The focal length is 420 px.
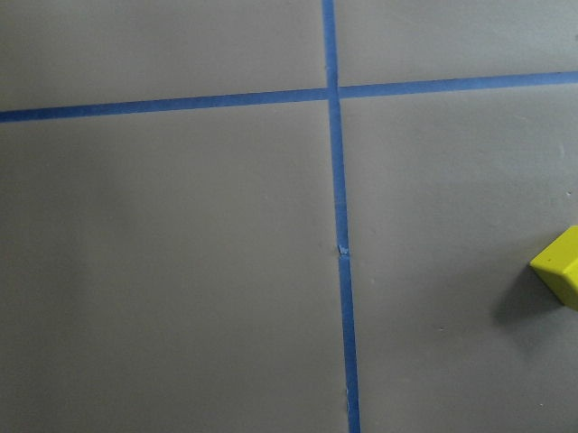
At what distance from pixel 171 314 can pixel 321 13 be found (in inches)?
11.20

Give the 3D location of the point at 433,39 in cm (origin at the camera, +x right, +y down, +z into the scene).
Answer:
(12.0, -15.0, 35.0)

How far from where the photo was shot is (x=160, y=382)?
0.361 metres

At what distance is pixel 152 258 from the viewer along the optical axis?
1.180ft

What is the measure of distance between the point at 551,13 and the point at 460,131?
0.123m

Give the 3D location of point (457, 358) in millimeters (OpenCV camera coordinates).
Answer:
(141, 117, 353)

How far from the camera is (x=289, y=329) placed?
0.357 metres

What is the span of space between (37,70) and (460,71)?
360 mm

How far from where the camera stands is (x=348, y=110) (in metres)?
0.353

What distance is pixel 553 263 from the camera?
320mm

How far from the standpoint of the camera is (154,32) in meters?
0.357

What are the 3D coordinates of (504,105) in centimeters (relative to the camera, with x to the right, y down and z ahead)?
(17.9, -9.4, 34.9)

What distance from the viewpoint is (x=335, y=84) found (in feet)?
1.158

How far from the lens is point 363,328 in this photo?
35.5 cm

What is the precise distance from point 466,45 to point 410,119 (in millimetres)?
77

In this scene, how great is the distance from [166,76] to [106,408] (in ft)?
0.954

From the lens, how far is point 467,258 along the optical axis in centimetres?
35.2

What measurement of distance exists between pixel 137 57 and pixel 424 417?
0.391m
